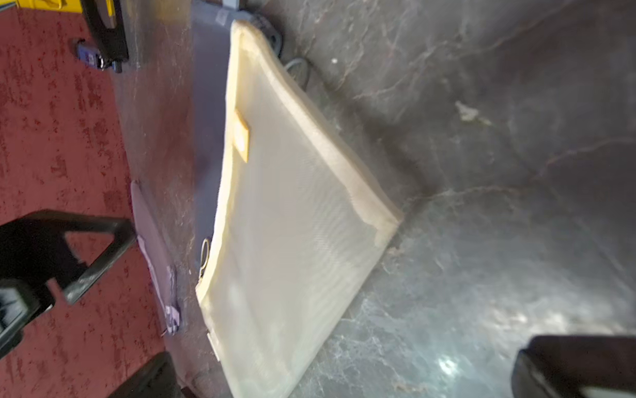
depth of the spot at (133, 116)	0.570 m
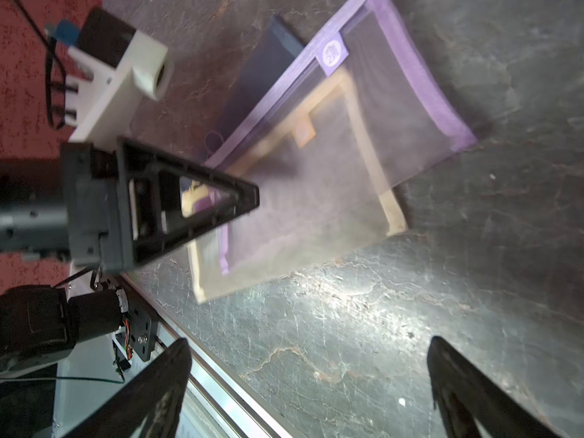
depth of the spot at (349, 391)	0.190 m
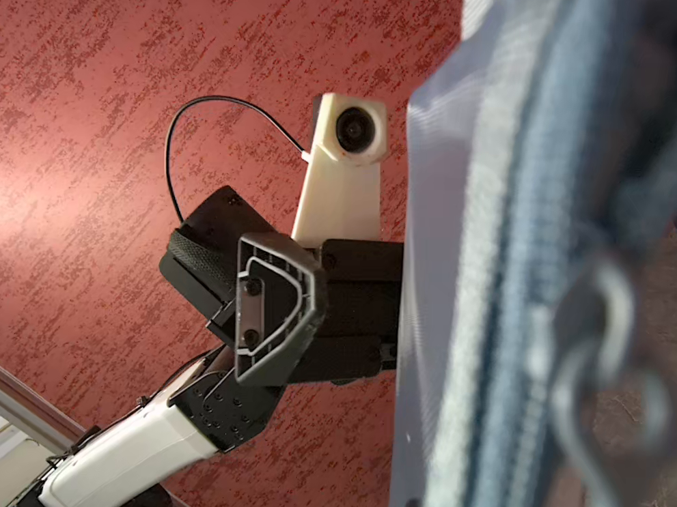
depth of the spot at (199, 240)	0.314 m
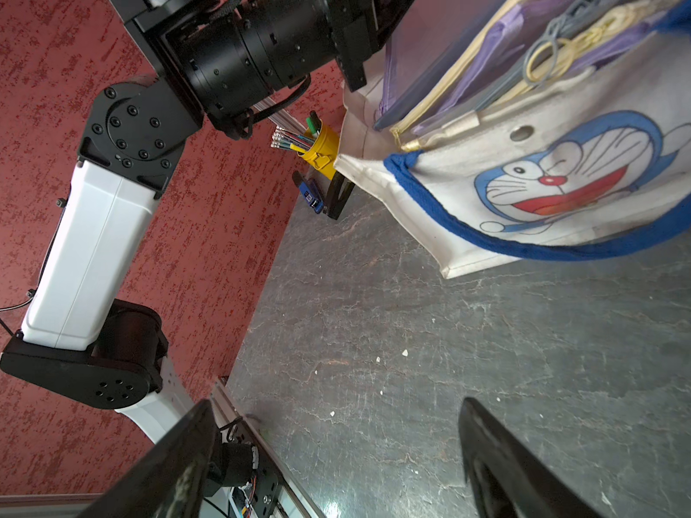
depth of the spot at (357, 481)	0.398 m
